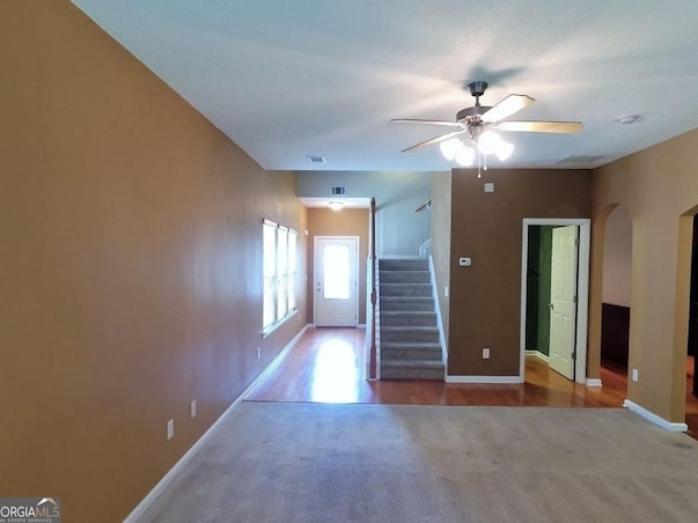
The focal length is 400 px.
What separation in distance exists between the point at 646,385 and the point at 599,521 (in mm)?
2139

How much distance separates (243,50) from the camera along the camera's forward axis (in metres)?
2.13

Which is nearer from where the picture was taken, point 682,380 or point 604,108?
point 604,108

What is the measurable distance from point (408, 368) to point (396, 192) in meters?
3.93

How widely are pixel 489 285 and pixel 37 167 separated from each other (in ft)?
14.8

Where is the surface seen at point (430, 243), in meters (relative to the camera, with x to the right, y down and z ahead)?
(1.41, -0.31, 6.95)

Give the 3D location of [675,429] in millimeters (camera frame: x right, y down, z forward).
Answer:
(2886, 1488, 3507)

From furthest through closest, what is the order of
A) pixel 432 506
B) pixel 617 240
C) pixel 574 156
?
1. pixel 617 240
2. pixel 574 156
3. pixel 432 506

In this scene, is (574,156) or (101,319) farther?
(574,156)

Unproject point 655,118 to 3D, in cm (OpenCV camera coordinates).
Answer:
(237, -111, 307)

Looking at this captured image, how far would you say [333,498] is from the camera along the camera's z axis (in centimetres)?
251

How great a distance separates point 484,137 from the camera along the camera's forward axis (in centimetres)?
251

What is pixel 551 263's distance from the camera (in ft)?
19.5

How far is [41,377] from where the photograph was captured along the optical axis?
1598 millimetres

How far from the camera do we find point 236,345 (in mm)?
4031

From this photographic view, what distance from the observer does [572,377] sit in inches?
198

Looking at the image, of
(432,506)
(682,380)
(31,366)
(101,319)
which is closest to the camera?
(31,366)

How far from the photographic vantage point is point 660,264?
145 inches

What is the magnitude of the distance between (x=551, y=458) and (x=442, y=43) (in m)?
2.97

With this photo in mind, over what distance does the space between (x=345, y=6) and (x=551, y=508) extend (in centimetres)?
296

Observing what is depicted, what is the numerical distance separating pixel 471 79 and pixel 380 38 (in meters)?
0.72

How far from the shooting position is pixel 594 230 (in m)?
4.86

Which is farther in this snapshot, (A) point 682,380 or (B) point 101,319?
(A) point 682,380
